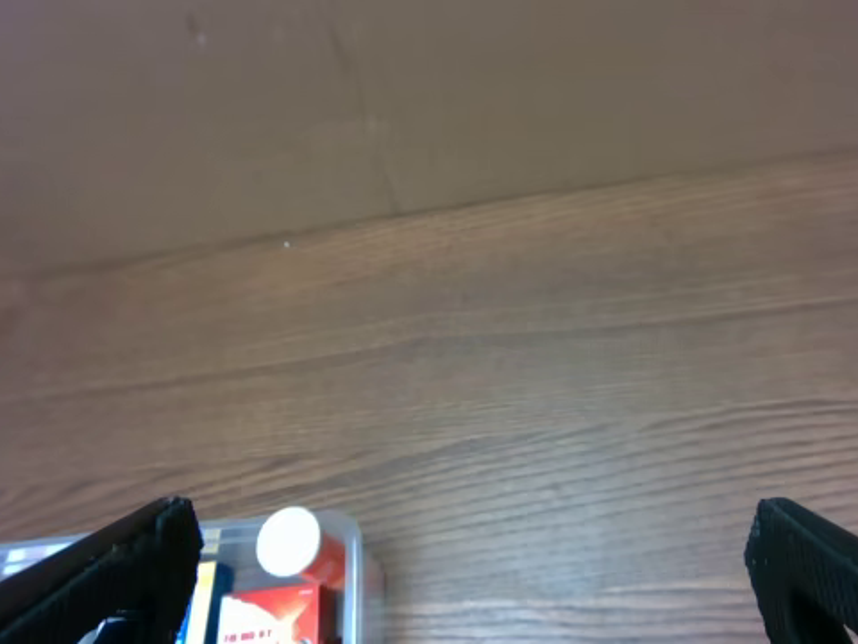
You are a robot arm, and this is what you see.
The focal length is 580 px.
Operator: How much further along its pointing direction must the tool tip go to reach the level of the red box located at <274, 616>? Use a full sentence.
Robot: In the gripper's forward direction, the gap from the tips to the red box located at <274, 616> measures 0.198 metres.
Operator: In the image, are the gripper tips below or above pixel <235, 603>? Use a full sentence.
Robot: The gripper tips appear above pixel <235, 603> in the image.
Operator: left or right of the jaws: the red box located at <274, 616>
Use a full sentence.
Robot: The side of the gripper that the red box located at <274, 616> is on is the left.
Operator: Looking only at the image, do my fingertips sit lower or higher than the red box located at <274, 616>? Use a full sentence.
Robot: In the image, the fingertips appear higher than the red box located at <274, 616>.
